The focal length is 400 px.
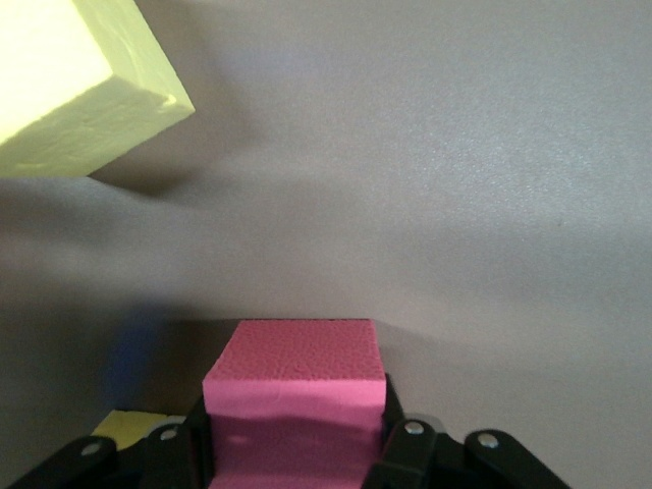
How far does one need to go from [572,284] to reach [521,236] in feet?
0.11

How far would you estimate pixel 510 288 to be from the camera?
17.7 cm

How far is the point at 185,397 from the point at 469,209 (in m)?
0.16

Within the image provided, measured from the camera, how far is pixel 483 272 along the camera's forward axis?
176 mm

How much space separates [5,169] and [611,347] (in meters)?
0.25

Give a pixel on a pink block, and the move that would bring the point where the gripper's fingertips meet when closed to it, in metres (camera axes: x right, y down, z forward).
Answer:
[295, 382], offset (0.001, -0.018, -0.044)

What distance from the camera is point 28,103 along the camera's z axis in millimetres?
105

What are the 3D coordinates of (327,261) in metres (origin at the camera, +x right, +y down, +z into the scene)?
(0.000, 0.007, 0.175)

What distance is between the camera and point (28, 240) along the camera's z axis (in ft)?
0.58

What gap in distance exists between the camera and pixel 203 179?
171 millimetres

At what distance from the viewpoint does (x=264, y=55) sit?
0.16 meters

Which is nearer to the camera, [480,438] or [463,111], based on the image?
[480,438]

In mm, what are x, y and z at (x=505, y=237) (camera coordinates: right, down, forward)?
(78, -4, 174)

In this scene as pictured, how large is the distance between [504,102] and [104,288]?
0.19 meters

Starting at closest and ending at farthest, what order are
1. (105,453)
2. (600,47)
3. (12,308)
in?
(105,453) → (600,47) → (12,308)

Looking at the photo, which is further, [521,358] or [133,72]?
[521,358]

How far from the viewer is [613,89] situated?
163 mm

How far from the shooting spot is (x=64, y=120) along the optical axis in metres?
0.12
